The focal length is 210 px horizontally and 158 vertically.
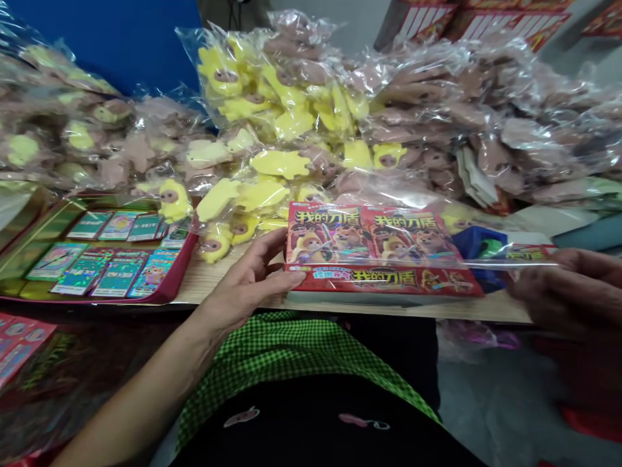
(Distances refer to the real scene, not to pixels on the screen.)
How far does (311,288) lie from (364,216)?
145 millimetres

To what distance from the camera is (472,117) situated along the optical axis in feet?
1.393

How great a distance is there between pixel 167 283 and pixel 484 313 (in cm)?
52.2

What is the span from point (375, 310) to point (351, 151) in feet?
1.326

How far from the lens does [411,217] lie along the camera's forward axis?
0.304m

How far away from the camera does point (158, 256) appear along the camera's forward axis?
1.102ft

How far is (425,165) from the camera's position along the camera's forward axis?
0.528 meters

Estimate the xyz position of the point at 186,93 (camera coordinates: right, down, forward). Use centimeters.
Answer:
(-26.5, -39.5, 41.7)

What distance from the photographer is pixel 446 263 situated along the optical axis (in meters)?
0.261

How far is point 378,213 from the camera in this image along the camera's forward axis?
0.298 metres

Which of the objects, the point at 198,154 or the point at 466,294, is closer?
the point at 466,294

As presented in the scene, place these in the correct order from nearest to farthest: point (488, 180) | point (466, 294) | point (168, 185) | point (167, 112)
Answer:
point (466, 294), point (168, 185), point (167, 112), point (488, 180)

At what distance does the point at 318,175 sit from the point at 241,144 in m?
0.164

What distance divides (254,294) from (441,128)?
561mm

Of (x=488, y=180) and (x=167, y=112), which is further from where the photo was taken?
(x=488, y=180)

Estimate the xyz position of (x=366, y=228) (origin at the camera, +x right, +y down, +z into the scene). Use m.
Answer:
(0.068, -0.008, 0.276)

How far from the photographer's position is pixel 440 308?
0.374 metres

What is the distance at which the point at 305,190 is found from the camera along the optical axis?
16.02 inches

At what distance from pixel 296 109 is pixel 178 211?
0.325 metres

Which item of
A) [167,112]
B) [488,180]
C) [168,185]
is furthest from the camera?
[488,180]

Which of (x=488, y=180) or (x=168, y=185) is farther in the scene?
(x=488, y=180)

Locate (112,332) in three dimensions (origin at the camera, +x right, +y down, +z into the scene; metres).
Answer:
(-0.372, 0.247, 0.340)

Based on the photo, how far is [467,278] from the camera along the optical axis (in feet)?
0.823
